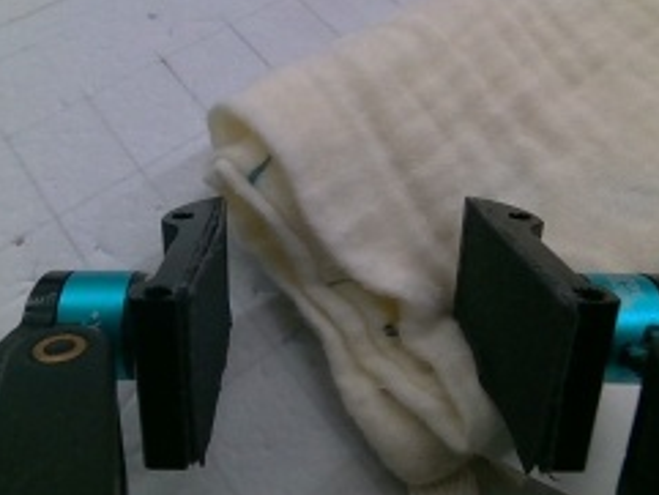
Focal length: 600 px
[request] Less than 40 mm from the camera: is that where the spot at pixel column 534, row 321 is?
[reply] no
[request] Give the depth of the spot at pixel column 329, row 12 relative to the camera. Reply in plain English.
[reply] Looks like 149 mm.
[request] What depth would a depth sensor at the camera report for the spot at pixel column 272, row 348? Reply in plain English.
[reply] Estimated at 109 mm.
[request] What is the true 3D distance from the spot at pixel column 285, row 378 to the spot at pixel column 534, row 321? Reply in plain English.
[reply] That's roughly 49 mm.
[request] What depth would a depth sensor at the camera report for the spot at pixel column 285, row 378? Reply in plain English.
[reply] 107 mm from the camera.
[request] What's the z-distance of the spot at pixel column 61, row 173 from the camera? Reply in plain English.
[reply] Looks like 120 mm.
